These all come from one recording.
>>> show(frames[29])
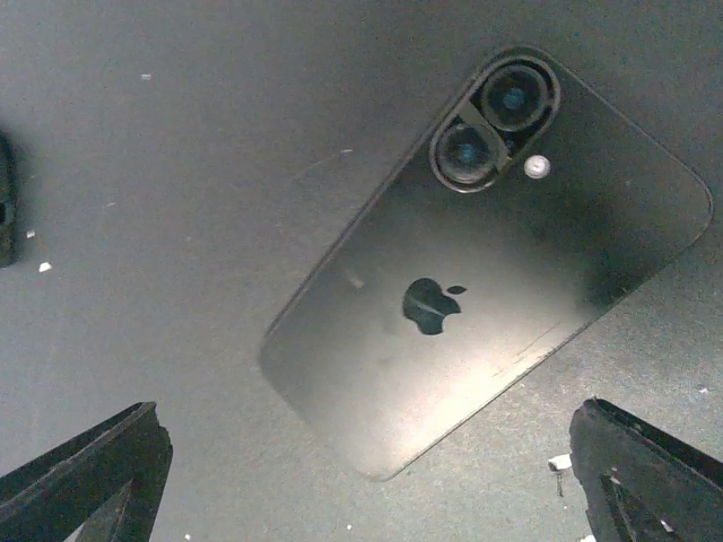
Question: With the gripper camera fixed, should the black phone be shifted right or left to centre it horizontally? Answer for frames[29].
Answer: left

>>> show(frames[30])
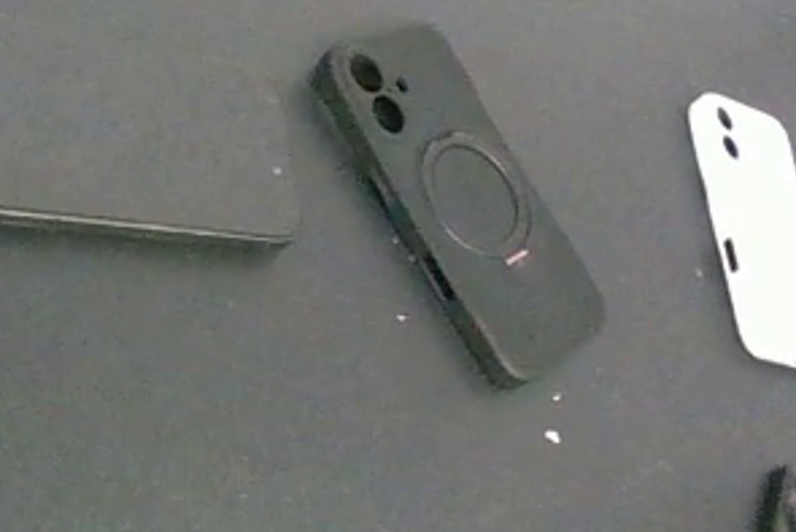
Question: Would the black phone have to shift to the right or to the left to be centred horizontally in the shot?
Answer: left

